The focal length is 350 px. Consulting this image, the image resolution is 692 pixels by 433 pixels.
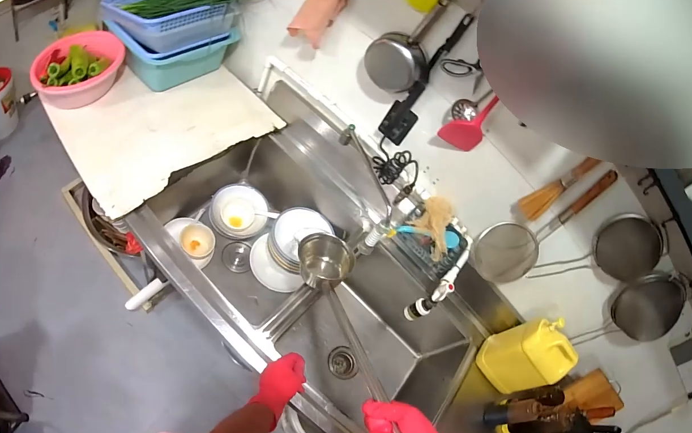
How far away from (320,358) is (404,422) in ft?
2.41

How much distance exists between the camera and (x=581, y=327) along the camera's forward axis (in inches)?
36.08

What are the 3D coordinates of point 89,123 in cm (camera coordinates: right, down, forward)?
(-76.6, -30.3, 81.7)

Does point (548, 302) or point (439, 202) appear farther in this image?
point (548, 302)

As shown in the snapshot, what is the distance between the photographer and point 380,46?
78.4cm

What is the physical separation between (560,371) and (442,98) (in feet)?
2.62

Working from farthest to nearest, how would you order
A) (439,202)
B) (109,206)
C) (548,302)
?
(548,302) > (439,202) > (109,206)

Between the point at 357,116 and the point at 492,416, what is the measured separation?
3.307 feet

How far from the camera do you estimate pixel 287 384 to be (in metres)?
0.64

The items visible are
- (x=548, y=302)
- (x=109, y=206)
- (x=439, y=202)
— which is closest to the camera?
(x=109, y=206)

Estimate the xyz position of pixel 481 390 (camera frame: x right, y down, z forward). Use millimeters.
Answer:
(424, 522, 915)

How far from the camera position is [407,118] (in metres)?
0.89

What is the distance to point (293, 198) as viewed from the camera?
119.0cm

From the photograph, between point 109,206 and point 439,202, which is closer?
point 109,206

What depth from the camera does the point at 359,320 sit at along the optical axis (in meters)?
1.19

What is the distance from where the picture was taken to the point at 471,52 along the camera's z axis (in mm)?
690

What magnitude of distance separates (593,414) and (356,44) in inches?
49.51

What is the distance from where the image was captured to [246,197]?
1111 mm

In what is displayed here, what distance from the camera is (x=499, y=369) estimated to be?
0.93 meters

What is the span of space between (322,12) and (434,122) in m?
0.40

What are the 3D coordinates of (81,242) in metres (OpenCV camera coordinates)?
(-1.240, 0.090, 1.288)

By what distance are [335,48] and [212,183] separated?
61.5 cm
